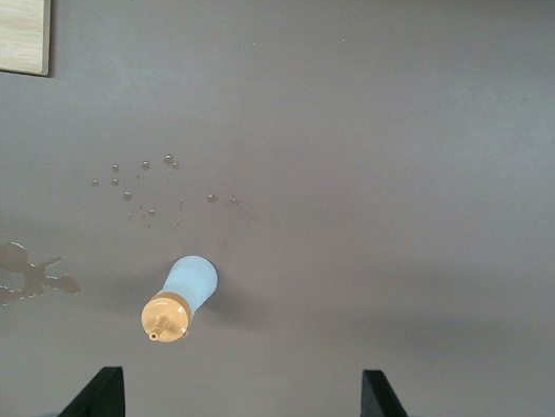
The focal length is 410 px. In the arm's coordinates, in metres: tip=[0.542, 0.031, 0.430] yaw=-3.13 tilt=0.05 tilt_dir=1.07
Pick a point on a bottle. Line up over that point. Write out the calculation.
Bottle: pixel (191, 280)
Going straight down, the gripper lands at: (269, 223)
Gap right in the image ~ -0.098 m
Gap up in the image ~ -0.060 m
Image right, in the arm's axes = (cos(yaw), sin(yaw)) = (cos(-3.13), sin(-3.13)) = (-1.000, -0.012)
Image up, in the arm's axes = (-sin(yaw), cos(yaw)) = (0.012, -1.000)
Move = gap right * image right + gap up * image up = -0.098 * (-1.000, -0.012) + (-0.060) * (0.012, -1.000) = (0.097, 0.061) m
New position = tip + move = (0.542, 0.031) + (0.097, 0.061) = (0.639, 0.092) m
Length of the move = sqrt(0.097**2 + 0.061**2) = 0.115 m
Lined up before moving (within 0.02 m)? 0.115 >= 0.02, so no
